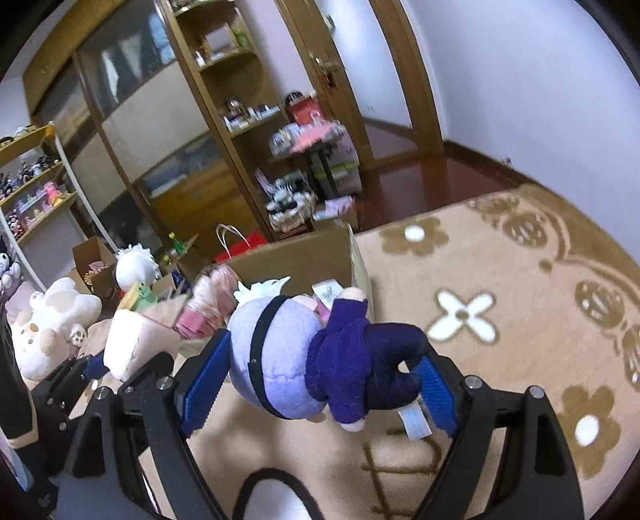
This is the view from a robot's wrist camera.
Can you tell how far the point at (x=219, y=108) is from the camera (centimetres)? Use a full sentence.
In this image, the depth of the point at (x=219, y=108) is roughly 109 centimetres.
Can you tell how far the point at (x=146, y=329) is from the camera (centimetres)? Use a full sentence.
In this image, the depth of the point at (x=146, y=329) is roughly 13 centimetres.
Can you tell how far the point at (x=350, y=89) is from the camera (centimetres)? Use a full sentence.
In this image, the depth of the point at (x=350, y=89) is roughly 147 centimetres.
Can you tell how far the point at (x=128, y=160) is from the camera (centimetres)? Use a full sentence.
In this image, the depth of the point at (x=128, y=160) is roughly 105 centimetres.
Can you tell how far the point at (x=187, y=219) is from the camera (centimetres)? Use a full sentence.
In this image, the depth of the point at (x=187, y=219) is roughly 144 centimetres.
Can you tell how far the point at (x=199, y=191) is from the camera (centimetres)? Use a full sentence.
In this image, the depth of the point at (x=199, y=191) is roughly 135 centimetres.
